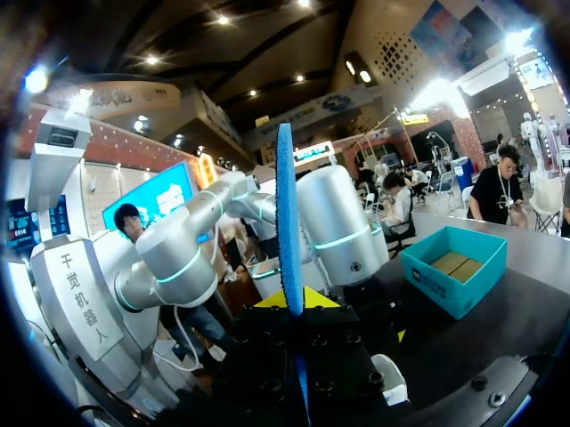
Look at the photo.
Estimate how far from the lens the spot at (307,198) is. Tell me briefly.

That's 0.27 metres.

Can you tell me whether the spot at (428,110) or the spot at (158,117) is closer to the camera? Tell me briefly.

Looks like the spot at (158,117).

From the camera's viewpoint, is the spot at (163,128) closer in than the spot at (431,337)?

No.

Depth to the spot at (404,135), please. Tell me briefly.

Looks like 5.19 metres.

